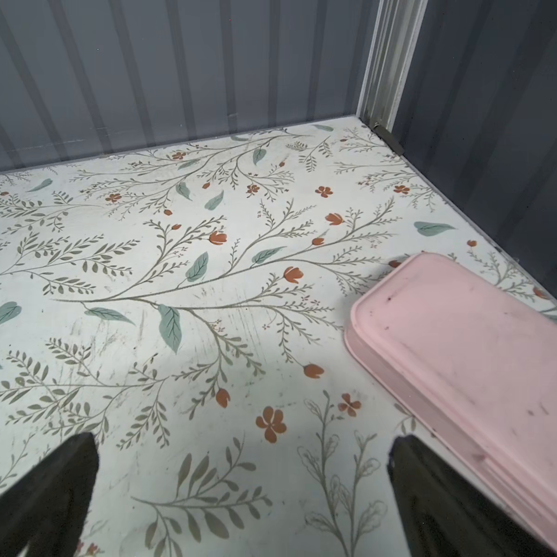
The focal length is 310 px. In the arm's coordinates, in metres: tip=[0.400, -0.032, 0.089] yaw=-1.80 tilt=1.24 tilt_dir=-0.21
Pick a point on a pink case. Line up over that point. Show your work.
Pink case: at (513, 375)
Where the gripper would land: (254, 508)
Offset right in the image ≈ 0.135 m
Offset up in the image ≈ 0.048 m
Image right, in the arm's axes = (cos(yaw), sin(yaw)) = (cos(-1.80), sin(-1.80)) = (-0.227, -0.974)
Image up, in the arm's axes = (-sin(yaw), cos(yaw)) = (0.974, -0.227)
Move = offset right × image right + offset up × image up = 0.135 × (-0.227, -0.974) + 0.048 × (0.974, -0.227) = (0.016, -0.142) m
New position = tip + move = (0.400, -0.032) + (0.016, -0.142) = (0.416, -0.174) m
Length of the move = √(0.016² + (-0.142)²) = 0.143 m
Lined up already (within 0.02 m)? 0.143 ≥ 0.02, so no
